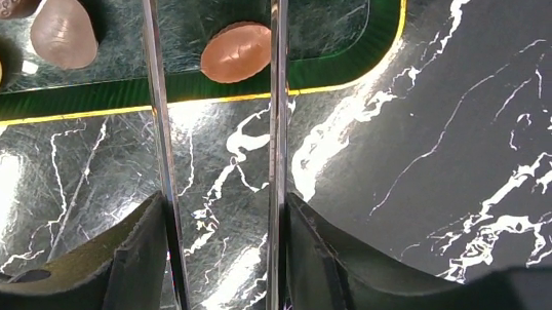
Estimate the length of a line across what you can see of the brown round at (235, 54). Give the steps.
Actual span ≈ 2.7 cm
Edge pixels: (235, 24), (235, 81)
Span in pixels = 81 - 24 = 57 px
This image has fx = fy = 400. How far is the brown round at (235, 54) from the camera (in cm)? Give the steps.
Distance = focal length * actual span / span in pixels = 400 * 2.7 / 57 = 18.9 cm
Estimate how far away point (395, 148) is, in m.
0.234
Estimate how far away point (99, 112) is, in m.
0.202
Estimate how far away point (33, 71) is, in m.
0.213
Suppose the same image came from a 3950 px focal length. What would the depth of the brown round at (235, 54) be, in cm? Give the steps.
Distance = focal length * actual span / span in pixels = 3950 * 2.7 / 57 = 187.1 cm
